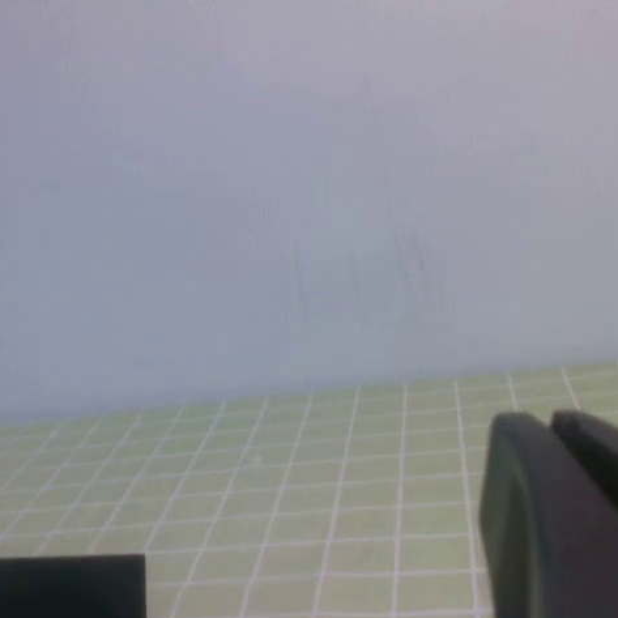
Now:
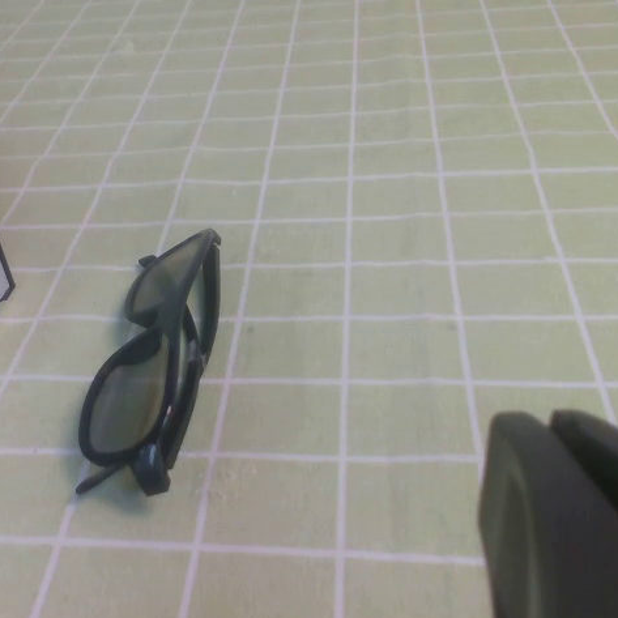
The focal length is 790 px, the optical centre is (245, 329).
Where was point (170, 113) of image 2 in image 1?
[298, 532]
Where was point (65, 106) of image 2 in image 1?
[204, 526]
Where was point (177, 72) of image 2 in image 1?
[301, 486]
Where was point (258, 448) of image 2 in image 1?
out of view
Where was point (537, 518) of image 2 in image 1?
on the gripper
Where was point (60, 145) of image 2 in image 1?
[201, 570]
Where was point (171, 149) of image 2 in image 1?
[302, 575]
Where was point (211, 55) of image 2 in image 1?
[330, 467]
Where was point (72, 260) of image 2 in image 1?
out of view
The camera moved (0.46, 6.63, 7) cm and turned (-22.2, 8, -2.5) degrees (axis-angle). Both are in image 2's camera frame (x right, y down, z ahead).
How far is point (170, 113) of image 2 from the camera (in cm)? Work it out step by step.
Match in image 1: (298, 532)
Lens distortion: small
Corrected for the turn = (298, 532) rotated by (22.2, -8, 2.5) degrees = (184, 220)
Parallax in y = 220 − 113 = 107 px
Pixels from centre = 220 − 329 = -109 px
Depth = (focal length × move down − pixels from centre × move ahead) / parallax = (790 × 6.63 − (-109) × 7) / 107 = (5237.7 − (-763)) / 107 = 6000.7 / 107 = 56.1 cm
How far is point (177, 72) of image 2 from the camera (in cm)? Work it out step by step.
Match in image 1: (301, 486)
Lens distortion: small
Corrected for the turn = (301, 486) rotated by (22.2, -8, 2.5) degrees = (189, 175)
Parallax in y = 175 − 72 = 103 px
Pixels from centre = 175 − 329 = -154 px
Depth = (focal length × move down − pixels from centre × move ahead) / parallax = (790 × 6.63 − (-154) × 7) / 103 = (5237.7 − (-1078)) / 103 = 6315.7 / 103 = 61.3 cm
